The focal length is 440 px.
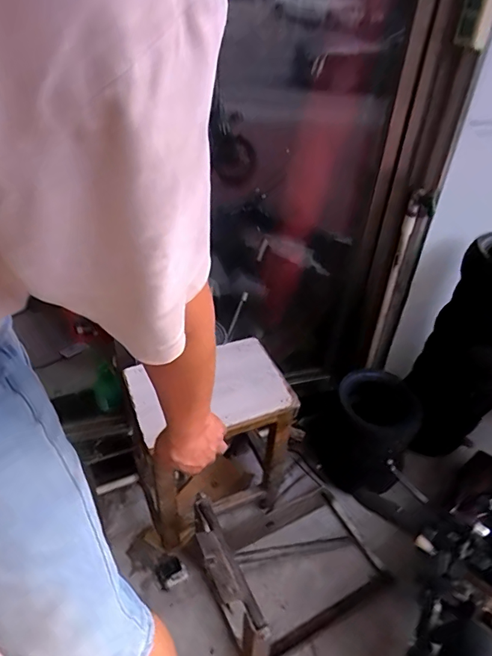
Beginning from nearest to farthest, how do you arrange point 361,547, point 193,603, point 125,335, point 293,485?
point 125,335 → point 193,603 → point 361,547 → point 293,485

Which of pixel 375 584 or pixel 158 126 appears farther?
pixel 375 584

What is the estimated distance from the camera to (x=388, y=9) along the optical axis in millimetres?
1026

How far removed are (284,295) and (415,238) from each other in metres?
0.554

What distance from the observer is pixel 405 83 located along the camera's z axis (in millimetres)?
915

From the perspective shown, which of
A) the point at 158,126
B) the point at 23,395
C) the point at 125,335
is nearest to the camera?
the point at 158,126

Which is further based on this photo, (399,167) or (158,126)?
(399,167)

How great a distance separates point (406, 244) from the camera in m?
1.079

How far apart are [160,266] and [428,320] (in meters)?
1.068

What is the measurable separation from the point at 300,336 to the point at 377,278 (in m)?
0.342

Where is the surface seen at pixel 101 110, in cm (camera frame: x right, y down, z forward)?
(-5.9, -9.0, 18.2)

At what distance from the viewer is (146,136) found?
195 millimetres

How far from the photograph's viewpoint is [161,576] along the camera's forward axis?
39.65 inches

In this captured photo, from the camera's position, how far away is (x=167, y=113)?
196mm

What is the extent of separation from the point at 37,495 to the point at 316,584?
810 millimetres

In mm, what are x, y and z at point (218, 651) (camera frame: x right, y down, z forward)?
(-56, 665, 908)

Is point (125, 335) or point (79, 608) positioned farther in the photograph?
point (79, 608)

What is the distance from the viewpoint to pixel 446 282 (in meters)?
1.073

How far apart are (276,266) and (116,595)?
1.220 metres

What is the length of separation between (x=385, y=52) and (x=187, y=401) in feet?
3.133

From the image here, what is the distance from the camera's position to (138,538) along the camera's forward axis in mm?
1071

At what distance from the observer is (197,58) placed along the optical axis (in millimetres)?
196

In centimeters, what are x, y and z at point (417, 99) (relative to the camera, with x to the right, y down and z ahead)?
(36.2, -48.5, 93.5)
